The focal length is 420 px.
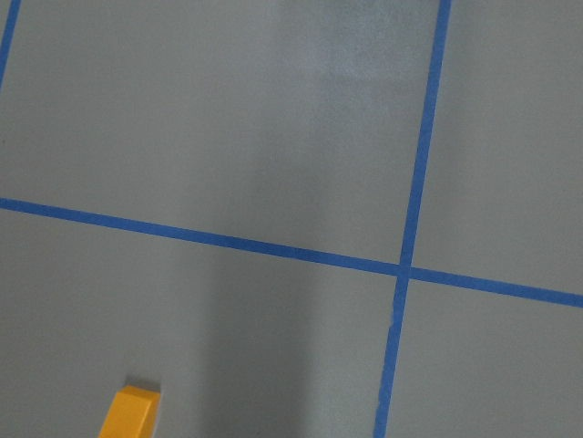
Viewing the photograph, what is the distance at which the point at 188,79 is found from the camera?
0.382 m

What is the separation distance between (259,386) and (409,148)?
24.0cm

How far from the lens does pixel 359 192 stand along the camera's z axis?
0.362 meters

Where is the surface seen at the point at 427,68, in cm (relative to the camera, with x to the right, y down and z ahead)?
(11.7, -12.9, 36.4)

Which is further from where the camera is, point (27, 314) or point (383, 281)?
point (27, 314)

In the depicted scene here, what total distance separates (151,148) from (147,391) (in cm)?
21.2

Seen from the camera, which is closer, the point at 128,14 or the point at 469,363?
the point at 469,363

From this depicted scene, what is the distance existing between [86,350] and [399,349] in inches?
10.72

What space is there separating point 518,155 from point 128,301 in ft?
1.173

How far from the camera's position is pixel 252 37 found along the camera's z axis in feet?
1.246

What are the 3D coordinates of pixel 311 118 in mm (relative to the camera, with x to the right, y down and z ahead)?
(16, -87, 370)

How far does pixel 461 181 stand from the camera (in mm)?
355

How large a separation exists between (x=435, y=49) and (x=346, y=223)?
169 millimetres

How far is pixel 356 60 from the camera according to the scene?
0.370 metres

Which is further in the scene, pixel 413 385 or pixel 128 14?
pixel 128 14

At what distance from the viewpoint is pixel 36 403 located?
37.2 centimetres

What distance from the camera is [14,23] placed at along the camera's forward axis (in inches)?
15.81

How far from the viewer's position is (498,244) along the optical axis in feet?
1.145

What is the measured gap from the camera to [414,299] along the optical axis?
1.154ft

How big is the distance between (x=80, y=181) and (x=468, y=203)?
0.343m

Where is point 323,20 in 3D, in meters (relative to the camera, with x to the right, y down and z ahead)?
(0.028, -0.176, 0.376)
